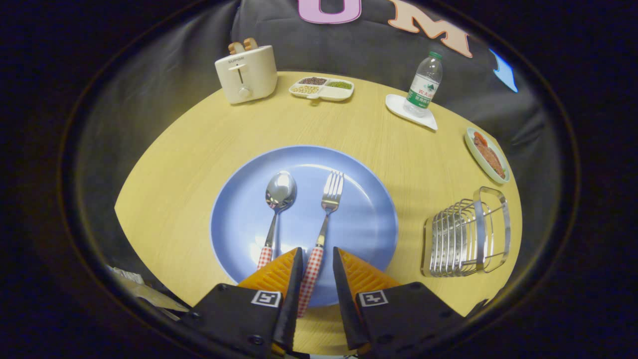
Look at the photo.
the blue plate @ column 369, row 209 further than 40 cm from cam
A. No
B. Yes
A.
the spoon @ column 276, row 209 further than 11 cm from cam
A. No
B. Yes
B.
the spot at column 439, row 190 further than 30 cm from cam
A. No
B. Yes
A.
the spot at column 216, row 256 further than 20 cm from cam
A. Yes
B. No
B.
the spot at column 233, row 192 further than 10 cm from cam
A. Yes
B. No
A.
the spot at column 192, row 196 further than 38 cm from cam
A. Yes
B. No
B.
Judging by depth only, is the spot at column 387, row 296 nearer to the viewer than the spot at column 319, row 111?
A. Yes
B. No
A.
